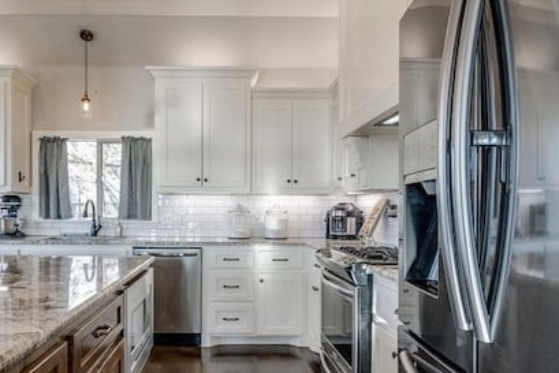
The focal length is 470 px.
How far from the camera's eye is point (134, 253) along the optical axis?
12.8ft

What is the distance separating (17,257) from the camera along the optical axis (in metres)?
2.23

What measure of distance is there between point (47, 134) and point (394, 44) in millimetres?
3671

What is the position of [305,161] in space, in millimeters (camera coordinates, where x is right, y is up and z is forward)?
(235, 226, 4573)

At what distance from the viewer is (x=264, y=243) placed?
4.10 metres

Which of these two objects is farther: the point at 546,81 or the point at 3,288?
the point at 3,288

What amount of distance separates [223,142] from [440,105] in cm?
357

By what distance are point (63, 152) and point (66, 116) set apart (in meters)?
0.38

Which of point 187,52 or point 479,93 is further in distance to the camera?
point 187,52

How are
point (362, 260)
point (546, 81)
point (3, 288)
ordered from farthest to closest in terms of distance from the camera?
point (362, 260) > point (3, 288) > point (546, 81)

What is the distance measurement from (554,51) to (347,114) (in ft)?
7.39

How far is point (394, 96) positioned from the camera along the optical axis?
7.36ft

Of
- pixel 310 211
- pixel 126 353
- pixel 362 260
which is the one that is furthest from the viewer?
pixel 310 211

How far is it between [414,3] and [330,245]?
2.58 m

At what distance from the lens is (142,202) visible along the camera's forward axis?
181 inches

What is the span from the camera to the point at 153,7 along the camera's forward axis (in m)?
3.93

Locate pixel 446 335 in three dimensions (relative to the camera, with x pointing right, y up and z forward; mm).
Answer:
(386, -351, 1114)

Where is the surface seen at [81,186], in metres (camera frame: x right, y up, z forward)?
(-2.05, 0.00, 4.64)

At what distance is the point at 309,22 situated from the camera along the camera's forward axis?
4402mm

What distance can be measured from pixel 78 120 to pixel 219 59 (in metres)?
1.57

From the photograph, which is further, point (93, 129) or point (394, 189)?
point (93, 129)

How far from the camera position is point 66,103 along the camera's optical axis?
4.67 metres

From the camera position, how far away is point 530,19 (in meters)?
0.86
